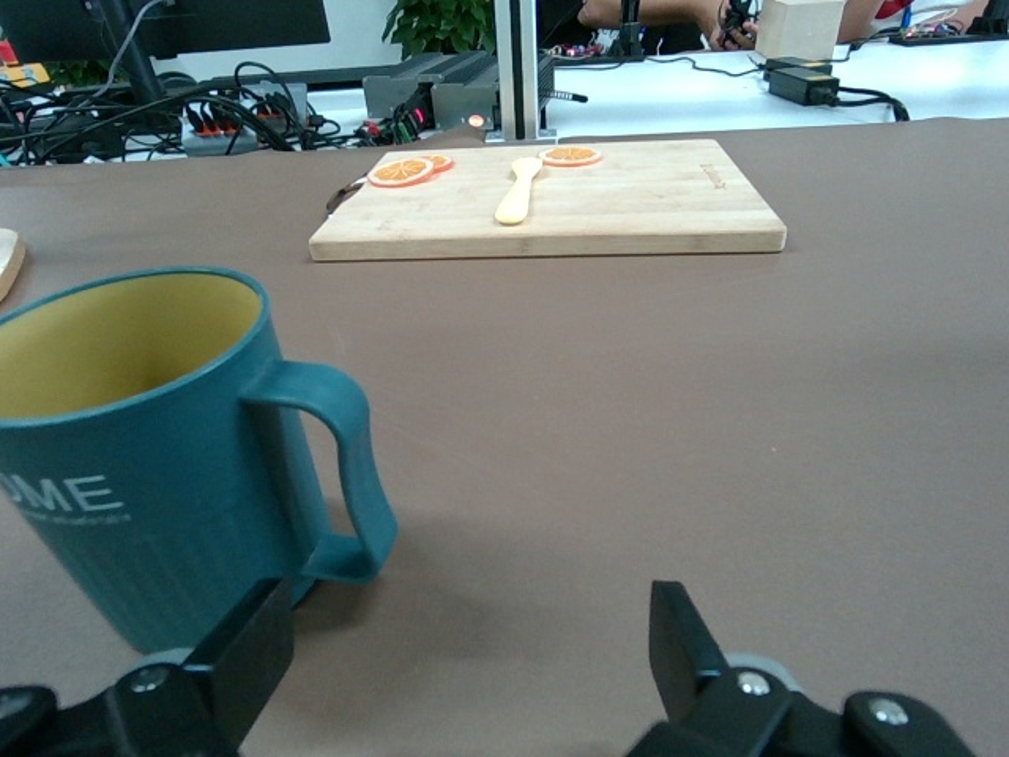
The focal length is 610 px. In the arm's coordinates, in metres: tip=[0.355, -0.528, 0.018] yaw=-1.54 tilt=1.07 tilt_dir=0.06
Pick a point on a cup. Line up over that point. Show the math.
Cup: pixel (155, 456)
Where the gripper would land: (480, 674)
Error right in the image ≈ -0.071 m
Error up in the image ≈ 0.010 m
Image right, in the arm's axes = (cos(yaw), sin(yaw)) = (cos(-1.54), sin(-1.54)) = (0.031, -1.000)
Image up, in the arm's axes = (-sin(yaw), cos(yaw)) = (1.000, 0.031)
Move = error right × image right + error up × image up = -0.071 × (0.031, -1.000) + 0.010 × (1.000, 0.031) = (0.008, 0.071) m
Goal = tip + move = (0.355, -0.528) + (0.008, 0.071) = (0.363, -0.457) m
Length of the move = √(0.008² + 0.071²) = 0.071 m
Lined up before the move (within 0.02 m)? 0.071 ≥ 0.02, so no
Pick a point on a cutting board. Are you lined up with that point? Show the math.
Cutting board: pixel (656, 197)
Where the gripper would land: (480, 674)
Error right in the image ≈ 0.125 m
Error up in the image ≈ 0.361 m
Image right, in the arm's axes = (cos(yaw), sin(yaw)) = (cos(-1.54), sin(-1.54)) = (0.031, -1.000)
Image up, in the arm's axes = (-sin(yaw), cos(yaw)) = (1.000, 0.031)
Move = error right × image right + error up × image up = 0.125 × (0.031, -1.000) + 0.361 × (1.000, 0.031) = (0.365, -0.114) m
Goal = tip + move = (0.355, -0.528) + (0.365, -0.114) = (0.720, -0.642) m
Length of the move = √(0.365² + (-0.114)²) = 0.382 m
Lined up (within 0.02 m)? 0.382 ≥ 0.02, so no
